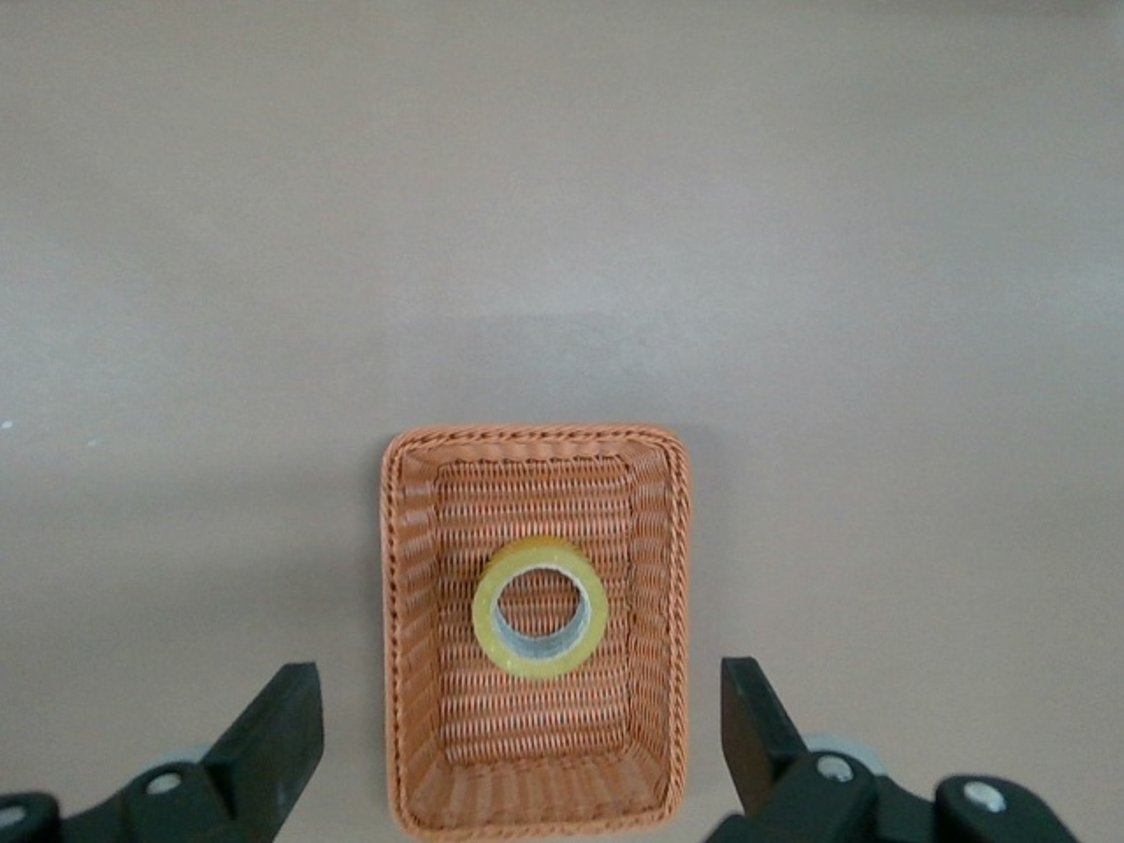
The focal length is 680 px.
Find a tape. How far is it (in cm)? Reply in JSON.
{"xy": [536, 657], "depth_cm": 56.8}
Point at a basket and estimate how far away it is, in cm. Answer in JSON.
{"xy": [497, 754], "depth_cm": 60.3}
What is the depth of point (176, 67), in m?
0.55
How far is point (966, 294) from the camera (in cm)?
60.9
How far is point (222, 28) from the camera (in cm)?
54.8
